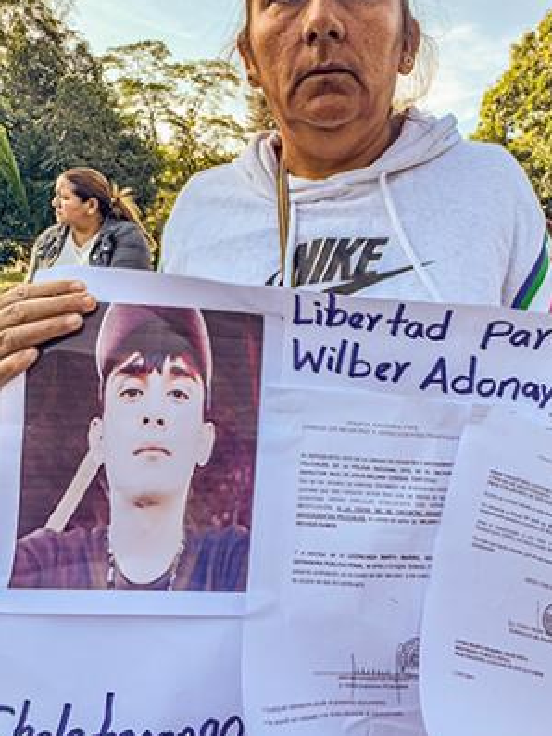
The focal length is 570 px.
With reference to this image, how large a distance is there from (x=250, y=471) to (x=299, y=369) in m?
0.13

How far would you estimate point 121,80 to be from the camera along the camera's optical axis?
54.2 feet

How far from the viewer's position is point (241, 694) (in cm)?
72

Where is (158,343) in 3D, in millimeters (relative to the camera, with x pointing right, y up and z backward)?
(-137, 30, -684)

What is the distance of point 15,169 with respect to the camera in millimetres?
10338

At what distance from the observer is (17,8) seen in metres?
12.9

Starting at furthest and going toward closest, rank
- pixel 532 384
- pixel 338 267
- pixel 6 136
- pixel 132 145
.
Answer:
1. pixel 132 145
2. pixel 6 136
3. pixel 338 267
4. pixel 532 384

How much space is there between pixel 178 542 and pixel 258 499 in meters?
0.11

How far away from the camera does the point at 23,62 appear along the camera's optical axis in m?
13.4

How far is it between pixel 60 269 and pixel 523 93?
67.2 feet

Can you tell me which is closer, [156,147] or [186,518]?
[186,518]

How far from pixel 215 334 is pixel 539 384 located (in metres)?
0.40

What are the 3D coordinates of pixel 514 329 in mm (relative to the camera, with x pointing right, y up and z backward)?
(289, 47, -661)

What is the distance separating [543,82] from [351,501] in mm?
19478

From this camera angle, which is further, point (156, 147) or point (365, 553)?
point (156, 147)

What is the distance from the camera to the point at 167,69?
58.4 ft

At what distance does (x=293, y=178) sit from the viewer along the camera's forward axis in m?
0.98

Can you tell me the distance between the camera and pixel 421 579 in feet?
2.31

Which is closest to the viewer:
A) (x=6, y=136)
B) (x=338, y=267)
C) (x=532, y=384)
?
(x=532, y=384)

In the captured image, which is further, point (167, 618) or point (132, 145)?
point (132, 145)

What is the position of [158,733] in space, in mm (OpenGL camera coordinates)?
(-136, -429, -728)

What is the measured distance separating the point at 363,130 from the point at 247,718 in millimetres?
858

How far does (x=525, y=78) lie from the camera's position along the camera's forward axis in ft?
56.6
